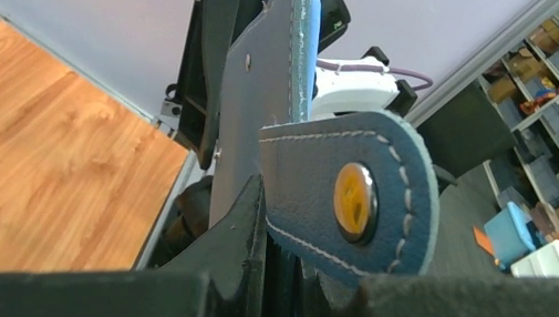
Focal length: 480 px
Operator: Say the depth of the spot at (488, 29).
Robot: 0.819 meters
Operator: What's the z-distance of the spot at (365, 133) from the camera?
Robot: 0.065 meters
Operator: Range to the spot at (347, 75)?
Robot: 0.548 meters
